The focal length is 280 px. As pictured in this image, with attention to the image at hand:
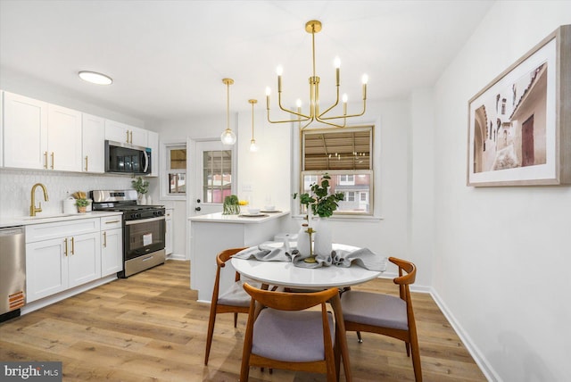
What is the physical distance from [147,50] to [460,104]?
2.81 meters

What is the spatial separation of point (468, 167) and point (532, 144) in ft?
2.61

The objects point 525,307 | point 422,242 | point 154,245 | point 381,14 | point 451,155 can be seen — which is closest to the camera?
point 525,307

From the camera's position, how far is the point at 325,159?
422 cm

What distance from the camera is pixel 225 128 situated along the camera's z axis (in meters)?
4.64

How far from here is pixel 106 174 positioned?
14.2 ft

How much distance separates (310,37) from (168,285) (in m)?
3.29

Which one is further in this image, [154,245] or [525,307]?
[154,245]

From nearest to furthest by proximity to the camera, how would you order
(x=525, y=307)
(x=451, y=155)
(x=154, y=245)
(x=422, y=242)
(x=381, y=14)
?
1. (x=525, y=307)
2. (x=381, y=14)
3. (x=451, y=155)
4. (x=422, y=242)
5. (x=154, y=245)

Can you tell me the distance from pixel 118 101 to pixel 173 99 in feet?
2.67

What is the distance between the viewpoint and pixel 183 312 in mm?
2814

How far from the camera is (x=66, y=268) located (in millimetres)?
3119

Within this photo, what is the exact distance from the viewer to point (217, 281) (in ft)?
6.54

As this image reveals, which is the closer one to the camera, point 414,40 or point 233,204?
point 414,40

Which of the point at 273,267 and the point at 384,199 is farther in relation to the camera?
the point at 384,199

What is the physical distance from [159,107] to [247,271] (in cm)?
357

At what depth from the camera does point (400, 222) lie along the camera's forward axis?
387 cm

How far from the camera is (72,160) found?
3.50 m

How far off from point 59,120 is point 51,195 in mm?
980

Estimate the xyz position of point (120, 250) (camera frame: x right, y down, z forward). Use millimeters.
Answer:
(-2269, 818, 3848)

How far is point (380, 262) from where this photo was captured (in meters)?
1.79

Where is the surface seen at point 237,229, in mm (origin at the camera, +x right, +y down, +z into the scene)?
(-509, 414, 2977)

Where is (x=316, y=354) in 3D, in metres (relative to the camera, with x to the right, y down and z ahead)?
(0.15, 0.79, 1.35)
